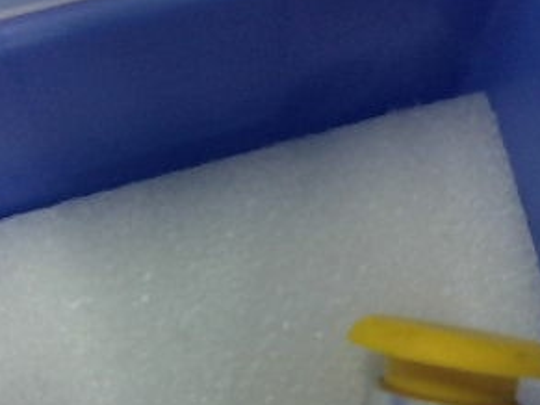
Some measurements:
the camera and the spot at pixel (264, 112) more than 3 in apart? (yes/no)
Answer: Yes.
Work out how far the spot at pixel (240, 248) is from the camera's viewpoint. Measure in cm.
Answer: It's roughly 16.7 cm from the lens.
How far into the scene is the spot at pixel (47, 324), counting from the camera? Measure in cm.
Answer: The depth is 16.1 cm.
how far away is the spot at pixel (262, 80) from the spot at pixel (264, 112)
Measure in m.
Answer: About 0.009 m, straight-line.
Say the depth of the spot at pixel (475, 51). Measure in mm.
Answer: It's roughly 171 mm from the lens.
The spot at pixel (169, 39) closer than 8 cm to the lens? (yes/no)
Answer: No.
